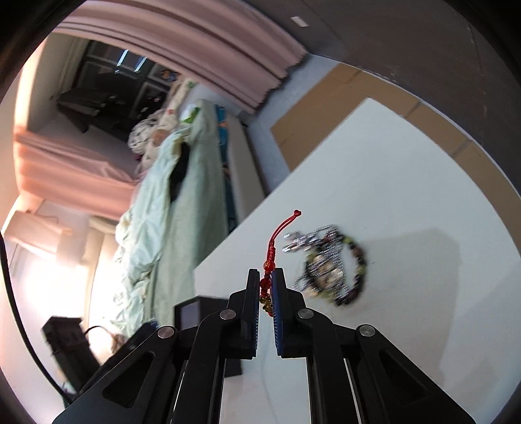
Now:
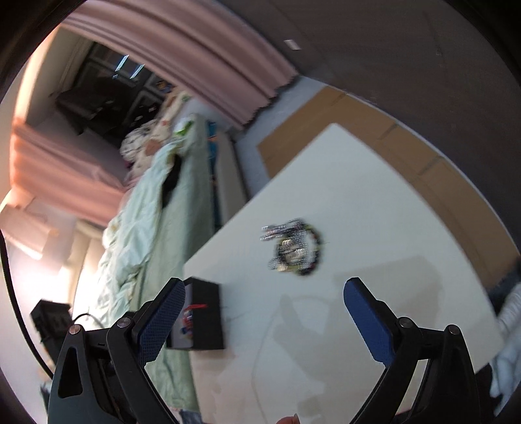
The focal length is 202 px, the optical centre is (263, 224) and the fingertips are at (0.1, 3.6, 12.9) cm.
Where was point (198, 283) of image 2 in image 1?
[207, 302]
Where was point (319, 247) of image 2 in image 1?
[362, 270]
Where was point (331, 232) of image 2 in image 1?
[376, 247]
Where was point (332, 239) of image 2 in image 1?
[379, 257]
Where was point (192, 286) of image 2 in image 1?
[200, 305]
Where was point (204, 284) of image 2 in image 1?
[213, 302]
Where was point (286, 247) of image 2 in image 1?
[318, 267]
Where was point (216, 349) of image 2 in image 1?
[234, 375]
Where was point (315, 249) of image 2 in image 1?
[357, 272]
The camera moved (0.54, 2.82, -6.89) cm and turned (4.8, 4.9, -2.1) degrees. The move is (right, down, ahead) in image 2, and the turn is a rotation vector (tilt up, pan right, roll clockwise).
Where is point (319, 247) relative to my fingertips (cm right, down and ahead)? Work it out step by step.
Match in image 1: (362, 270)
Lens distortion: too large to triangulate
Estimated depth ≈ 22.7 cm
Right of the camera ≈ 6.6 cm
Down from the camera ≈ 2.7 cm
Offset = (right, down, depth) - fingertips = (6.6, 2.7, 22.7) - (0.1, 3.6, 12.9) = (6.5, -0.9, 9.8) cm
Would closing now pinch that exact spot? no
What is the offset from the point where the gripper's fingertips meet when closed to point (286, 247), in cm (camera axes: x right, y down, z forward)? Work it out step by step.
Match in image 1: (318, 267)
Lens distortion: small
Corrected for the turn = (318, 267) rotated by (-4.8, -4.9, 2.1) degrees = (299, 286)
Disparity in y = 286 - 247 = 39 px
Pixels from centre = 286 - 224 = 62 px
Depth = (focal length × move down - pixels from centre × move ahead) / disparity = (202 × 2.82 - 62 × (-6.89)) / 39 = (569.64 - (-427.18)) / 39 = 996.82 / 39 = 25.6 cm
Right of the camera = (x - centre x) × depth / focal length = (286 - 263) × 25.6 / 202 = 2.9 cm
Down from the camera = (y - centre y) × depth / focal length = (247 - 224) × 25.6 / 202 = 2.9 cm
Offset = (right, down, depth) - fingertips = (2.9, 2.9, 25.6) - (0.1, 3.6, 12.9) = (2.8, -0.7, 12.7) cm
Would closing now pinch that exact spot? no
